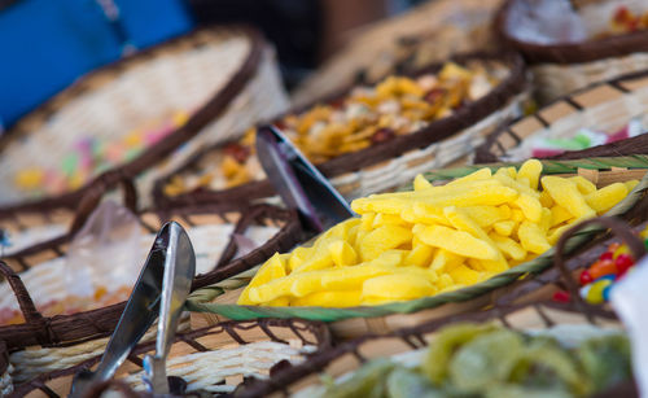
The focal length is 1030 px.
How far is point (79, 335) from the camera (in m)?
0.840
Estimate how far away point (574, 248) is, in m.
0.754
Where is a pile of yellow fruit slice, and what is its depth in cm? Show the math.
Pixel: (433, 237)
Edge pixels: (239, 300), (635, 183)
Size in the image = sqrt((635 - 239)^2 + (300 - 183)^2) = 413 px
Real size: about 31.6 cm
Distance from the camera = focal length * real size / size in the image = 1030 * 31.6 / 413 = 78.8 cm
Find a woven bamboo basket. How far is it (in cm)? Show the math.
Pixel: (390, 152)
Edge pixels: (160, 204), (525, 97)
Size in the image = sqrt((525 - 160)^2 + (204 - 97)^2) = 380 px
Real size: about 37.3 cm
Distance from the camera = focal length * real size / size in the image = 1030 * 37.3 / 380 = 101.1 cm
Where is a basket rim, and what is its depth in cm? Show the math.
Pixel: (373, 151)
Edge pixels: (161, 205), (526, 81)
Size in the image = sqrt((526 - 161)^2 + (205 - 81)^2) = 385 px
Real size: about 38.3 cm
Distance from the camera = focal length * real size / size in the image = 1030 * 38.3 / 385 = 102.5 cm
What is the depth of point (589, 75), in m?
1.105
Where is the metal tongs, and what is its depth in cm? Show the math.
Pixel: (300, 182)
Edge pixels: (257, 130), (336, 223)
Size in the image = sqrt((336 - 257)^2 + (223 - 130)^2) = 122 px
Real size: about 11.3 cm
Distance from the camera = focal length * real size / size in the image = 1030 * 11.3 / 122 = 95.4 cm
